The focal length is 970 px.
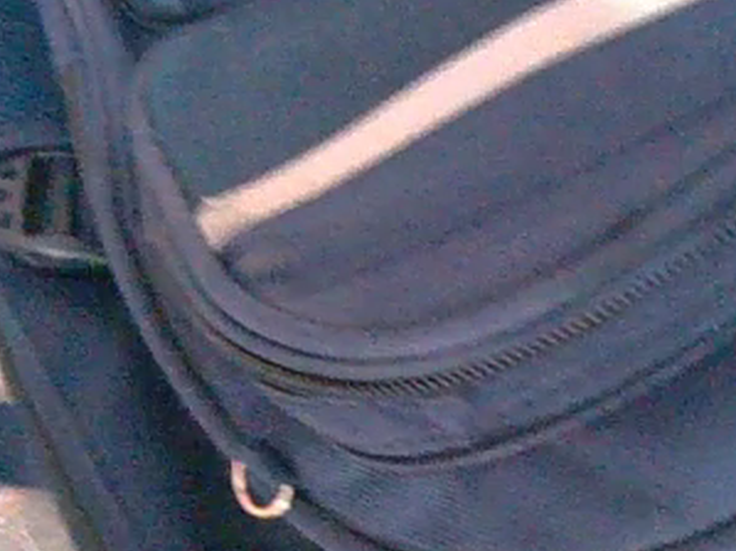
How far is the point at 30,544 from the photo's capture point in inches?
11.11

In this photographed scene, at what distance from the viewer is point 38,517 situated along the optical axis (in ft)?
0.94

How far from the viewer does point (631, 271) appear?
0.12m

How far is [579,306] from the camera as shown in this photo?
0.406 feet

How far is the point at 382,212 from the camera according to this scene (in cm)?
14.4

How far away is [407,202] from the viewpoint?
14.3 centimetres

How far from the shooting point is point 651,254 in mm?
120
